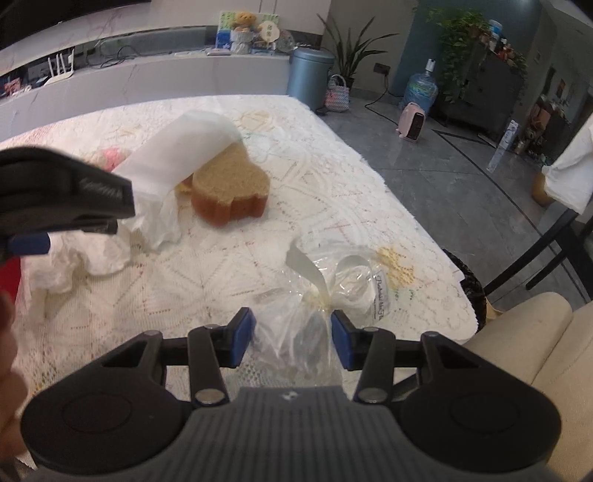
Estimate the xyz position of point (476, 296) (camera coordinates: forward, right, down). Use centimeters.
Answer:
(47.9, 38.0, 10.1)

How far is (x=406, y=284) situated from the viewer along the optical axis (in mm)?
239

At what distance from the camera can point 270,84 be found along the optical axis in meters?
1.472

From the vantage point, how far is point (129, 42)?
110.0 centimetres

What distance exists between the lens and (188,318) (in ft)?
0.608

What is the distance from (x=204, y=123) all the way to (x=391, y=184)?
102.6cm

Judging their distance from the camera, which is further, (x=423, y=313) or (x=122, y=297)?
(x=423, y=313)

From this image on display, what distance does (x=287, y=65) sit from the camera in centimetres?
140.3

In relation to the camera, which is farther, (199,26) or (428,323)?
(199,26)

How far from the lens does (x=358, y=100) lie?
191.1 cm

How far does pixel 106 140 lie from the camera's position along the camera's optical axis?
0.322 m

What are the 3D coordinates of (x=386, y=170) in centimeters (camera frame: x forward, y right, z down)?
(120.5, 43.3, -36.4)

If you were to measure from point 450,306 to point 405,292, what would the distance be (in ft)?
0.175

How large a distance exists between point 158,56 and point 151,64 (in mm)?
147

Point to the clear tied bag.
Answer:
(296, 329)

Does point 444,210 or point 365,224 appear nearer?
point 365,224

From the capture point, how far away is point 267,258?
0.767 feet

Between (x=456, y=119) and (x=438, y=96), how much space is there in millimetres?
303
